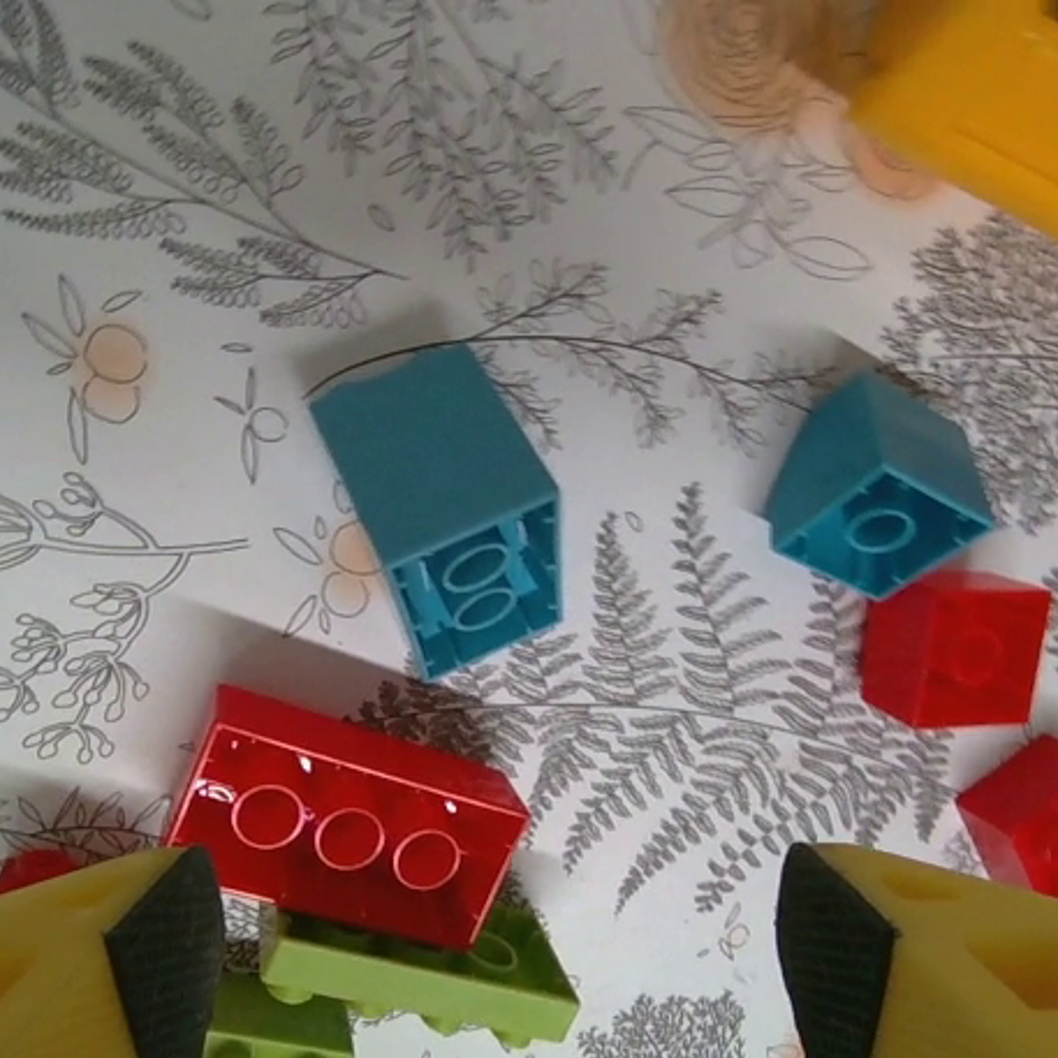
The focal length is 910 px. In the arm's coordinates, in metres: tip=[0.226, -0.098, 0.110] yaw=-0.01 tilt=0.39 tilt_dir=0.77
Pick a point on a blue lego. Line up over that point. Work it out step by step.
Blue lego: at (452, 487)
Spot straight below the gripper: (364, 644)
Offset right in the image ≈ 0.011 m
Offset up in the image ≈ 0.035 m
Image right, in the arm's axes = (cos(yaw), sin(yaw)) = (cos(-0.01), sin(-0.01)) = (1.000, -0.010)
Image up, in the arm's axes = (-sin(yaw), cos(yaw)) = (0.010, 1.000)
Move = offset right × image right + offset up × image up = 0.011 × (1.000, -0.010) + 0.035 × (0.010, 1.000) = (0.011, 0.035) m
Goal = tip + move = (0.226, -0.098) + (0.011, 0.035) = (0.237, -0.063) m
Distance to move = √(0.011² + 0.035²) = 0.037 m
Lined up already (within 0.02 m)? 0.037 ≥ 0.02, so no
